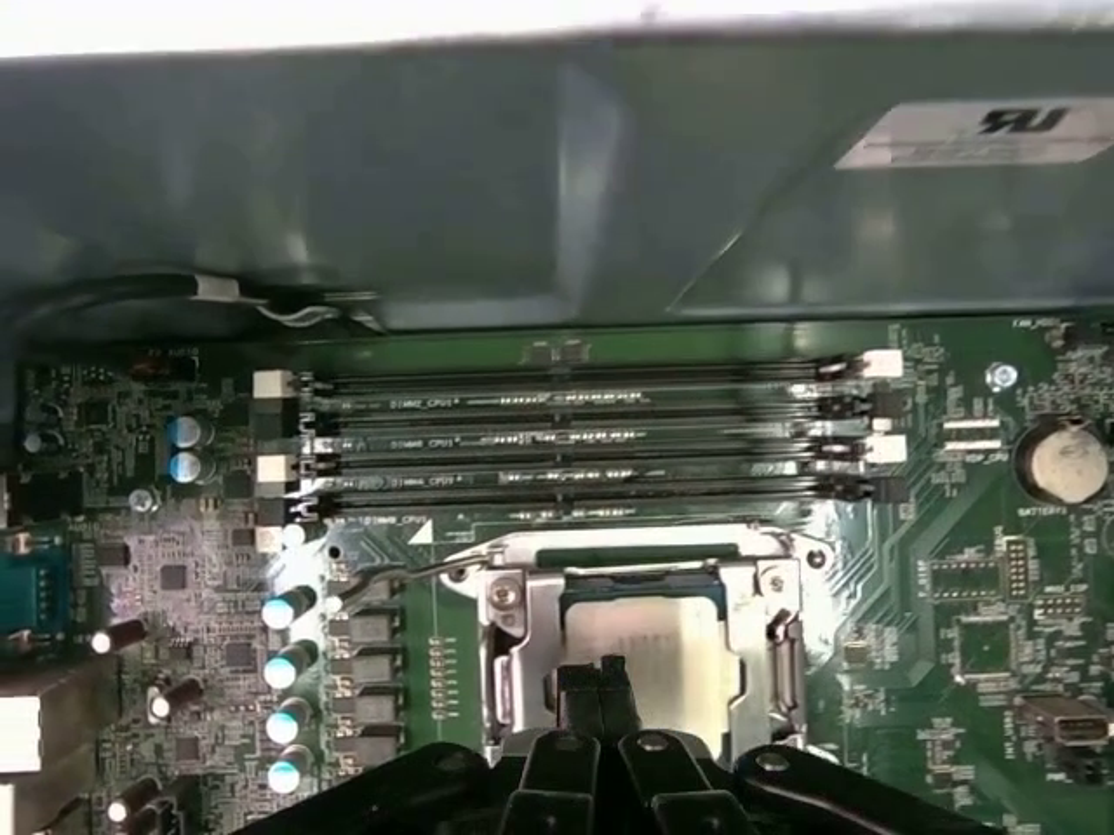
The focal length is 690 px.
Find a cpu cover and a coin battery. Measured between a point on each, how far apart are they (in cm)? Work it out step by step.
Cpu cover: pixel (763, 637), depth ≈ 17.5 cm
Coin battery: pixel (1062, 463), depth ≈ 17.7 cm
Gap across the image ≈ 9.0 cm
Depth gap = 17.7 − 17.5 = 0.2 cm
Straight-line distance = √(gap across the image² + depth gap²) = √(9.0² + 0.2²) = 9.0 cm
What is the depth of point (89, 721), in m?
0.169
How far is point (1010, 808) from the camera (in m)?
0.182
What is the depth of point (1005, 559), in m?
0.183
